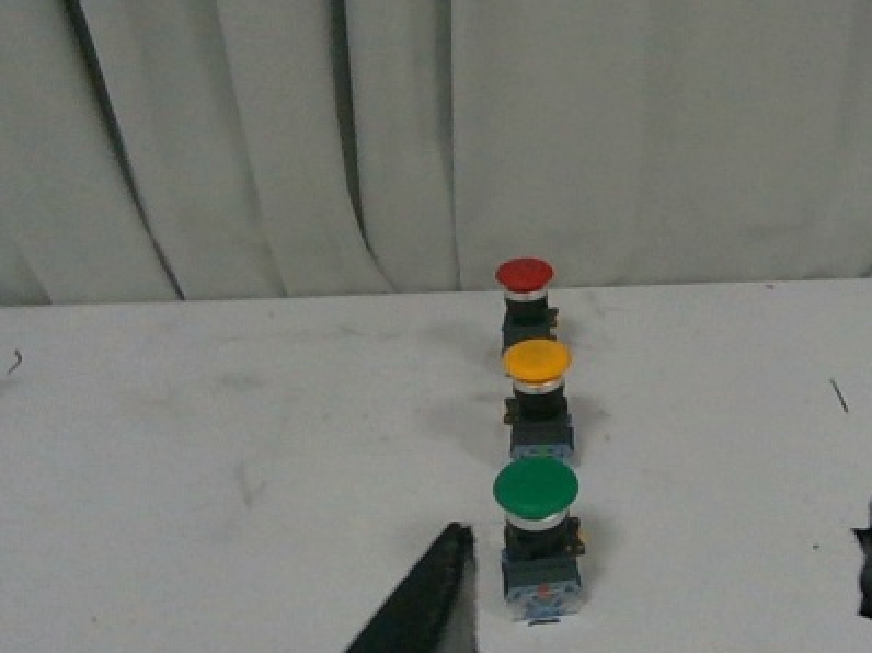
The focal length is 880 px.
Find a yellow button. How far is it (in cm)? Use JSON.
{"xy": [540, 360], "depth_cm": 47.7}
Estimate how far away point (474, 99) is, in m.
0.59
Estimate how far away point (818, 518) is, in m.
0.47
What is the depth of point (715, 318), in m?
0.66
